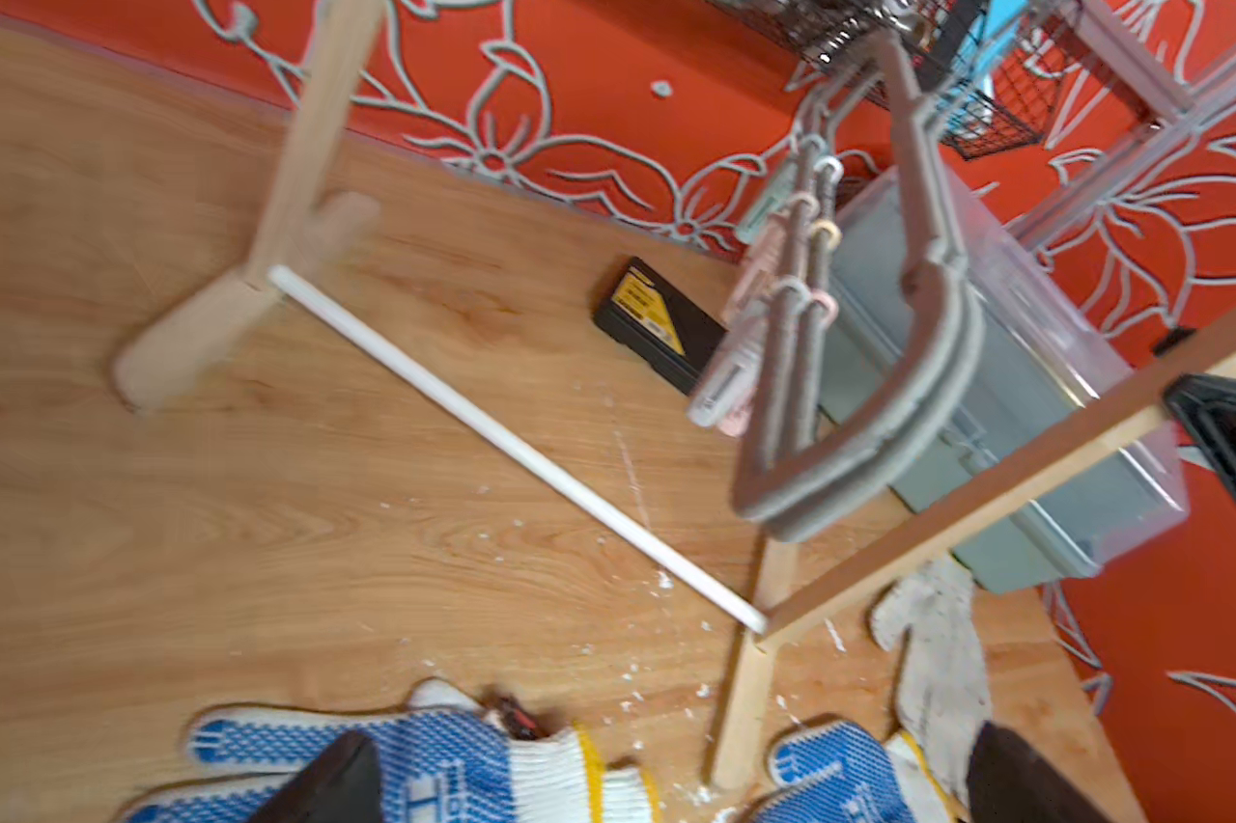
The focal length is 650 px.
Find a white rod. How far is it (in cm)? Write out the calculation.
Position in the image: (314, 300)
Edges: (271, 269), (764, 628)
Span in pixels = √((764 - 271)² + (628 - 269)²) = 610 px
Real span ≈ 41.7 cm
Distance from the camera = focal length × real span / span in pixels = 650 × 41.7 / 610 = 44.4 cm
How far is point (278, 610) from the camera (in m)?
0.344
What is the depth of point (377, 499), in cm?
40.2
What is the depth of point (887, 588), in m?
0.631
